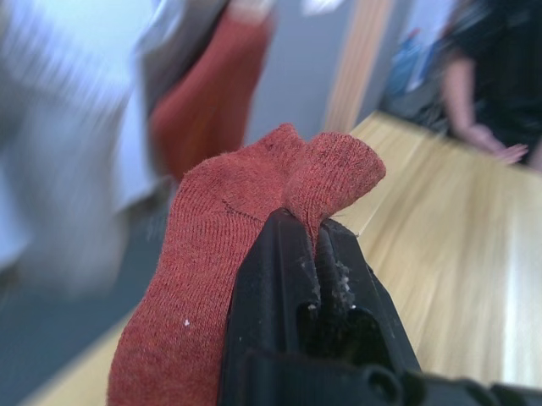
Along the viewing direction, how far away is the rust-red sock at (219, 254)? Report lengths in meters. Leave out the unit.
0.097
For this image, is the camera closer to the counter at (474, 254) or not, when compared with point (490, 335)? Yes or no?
no
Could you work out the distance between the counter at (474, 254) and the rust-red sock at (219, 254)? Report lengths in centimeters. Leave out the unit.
29.3
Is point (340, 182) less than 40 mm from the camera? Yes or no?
no
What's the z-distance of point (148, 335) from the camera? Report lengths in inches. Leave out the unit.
3.0
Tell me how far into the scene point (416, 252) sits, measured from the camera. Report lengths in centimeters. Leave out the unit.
31.3
